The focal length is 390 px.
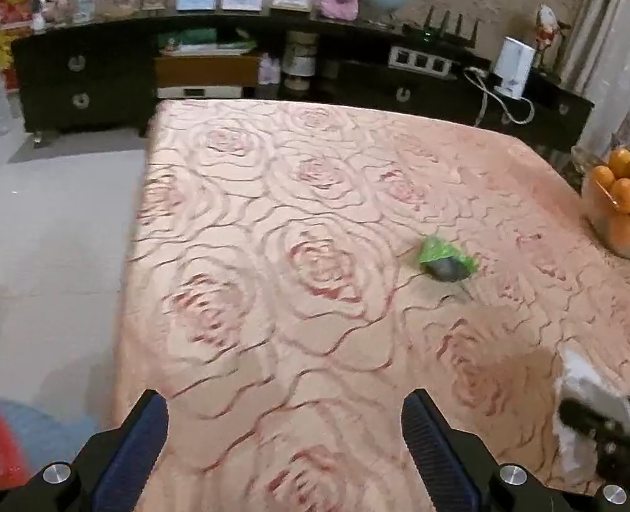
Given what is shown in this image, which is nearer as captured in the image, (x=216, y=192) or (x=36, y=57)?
(x=216, y=192)

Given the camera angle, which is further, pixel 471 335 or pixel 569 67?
pixel 569 67

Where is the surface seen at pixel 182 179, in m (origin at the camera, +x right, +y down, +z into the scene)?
(-0.131, -0.079, 0.372)

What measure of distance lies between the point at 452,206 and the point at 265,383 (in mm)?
304

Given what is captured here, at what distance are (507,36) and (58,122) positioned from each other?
208.6 cm

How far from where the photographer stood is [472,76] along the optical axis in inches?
52.50

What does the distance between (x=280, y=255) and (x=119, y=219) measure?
0.780 metres

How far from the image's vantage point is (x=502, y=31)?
1.615 metres

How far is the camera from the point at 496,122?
1388 millimetres

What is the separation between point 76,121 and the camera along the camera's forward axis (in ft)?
3.688

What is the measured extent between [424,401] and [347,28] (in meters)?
1.322

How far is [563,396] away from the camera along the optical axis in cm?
21.5

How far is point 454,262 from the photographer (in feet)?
1.003

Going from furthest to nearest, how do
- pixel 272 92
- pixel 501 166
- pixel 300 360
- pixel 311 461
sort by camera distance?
1. pixel 272 92
2. pixel 501 166
3. pixel 300 360
4. pixel 311 461

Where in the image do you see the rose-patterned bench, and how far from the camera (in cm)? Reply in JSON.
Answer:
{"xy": [283, 195], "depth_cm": 37.7}

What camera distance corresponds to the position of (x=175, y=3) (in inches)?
40.77

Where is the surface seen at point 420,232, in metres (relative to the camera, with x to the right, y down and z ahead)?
(0.103, -0.024, 0.372)

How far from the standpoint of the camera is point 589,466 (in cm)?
18.3
